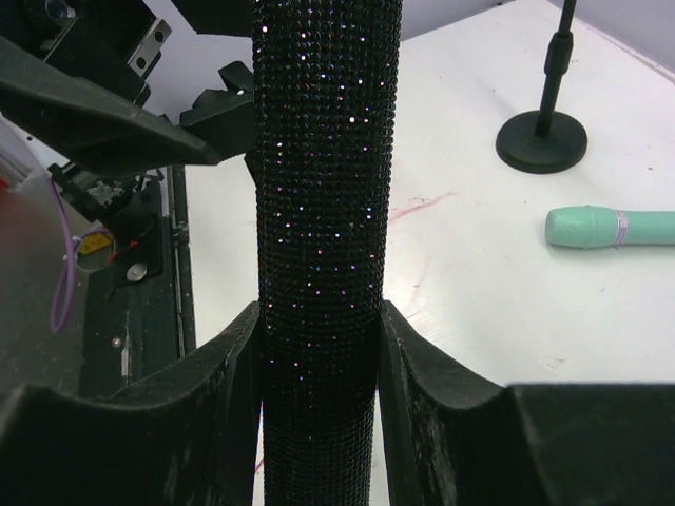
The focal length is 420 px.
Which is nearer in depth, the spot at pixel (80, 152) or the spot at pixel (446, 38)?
The spot at pixel (80, 152).
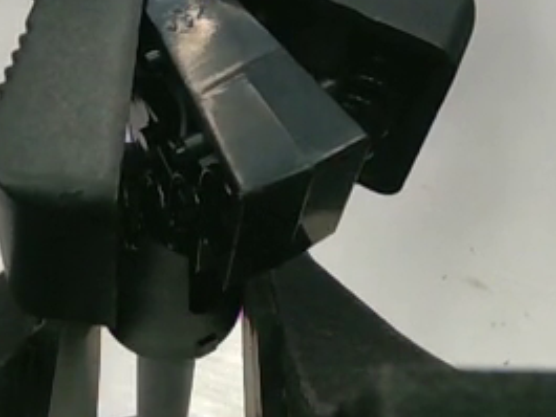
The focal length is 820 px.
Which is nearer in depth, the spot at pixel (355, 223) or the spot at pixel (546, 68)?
The spot at pixel (355, 223).
